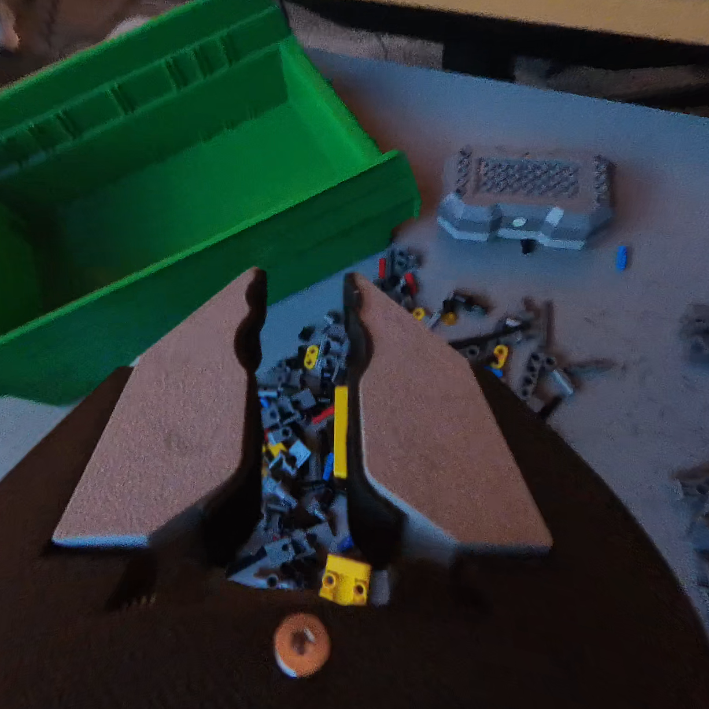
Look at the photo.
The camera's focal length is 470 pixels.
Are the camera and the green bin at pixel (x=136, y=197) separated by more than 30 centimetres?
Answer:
yes
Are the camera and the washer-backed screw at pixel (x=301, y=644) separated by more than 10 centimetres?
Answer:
no
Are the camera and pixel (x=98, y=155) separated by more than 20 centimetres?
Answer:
yes
